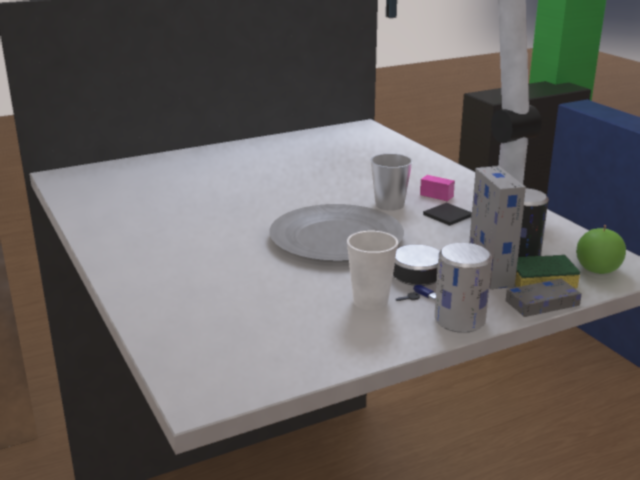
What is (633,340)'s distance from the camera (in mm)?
2659

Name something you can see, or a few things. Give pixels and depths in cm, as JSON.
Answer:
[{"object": "box", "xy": [543, 297], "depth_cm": 119.8}, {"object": "cup", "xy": [390, 180], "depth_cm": 151.2}]

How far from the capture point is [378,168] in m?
1.509

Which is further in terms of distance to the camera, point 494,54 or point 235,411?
point 494,54

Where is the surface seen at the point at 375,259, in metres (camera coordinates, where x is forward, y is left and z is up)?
(1.160, -0.079, -0.028)

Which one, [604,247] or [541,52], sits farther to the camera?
[541,52]

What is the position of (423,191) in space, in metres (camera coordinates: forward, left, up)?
(1.607, -0.205, 0.096)

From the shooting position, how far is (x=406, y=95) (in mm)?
5688

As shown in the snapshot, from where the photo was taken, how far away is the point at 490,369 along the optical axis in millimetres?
2657

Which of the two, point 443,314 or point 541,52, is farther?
point 541,52

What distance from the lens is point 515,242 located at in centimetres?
123.7

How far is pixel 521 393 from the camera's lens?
253.9cm

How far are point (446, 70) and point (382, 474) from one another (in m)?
4.655

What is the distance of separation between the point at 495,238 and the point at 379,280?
7.64 inches

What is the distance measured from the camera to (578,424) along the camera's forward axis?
240.0 cm

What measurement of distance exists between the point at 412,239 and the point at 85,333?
0.911 metres

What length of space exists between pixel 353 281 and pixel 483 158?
6.716 feet

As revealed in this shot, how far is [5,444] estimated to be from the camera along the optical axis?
2299 mm
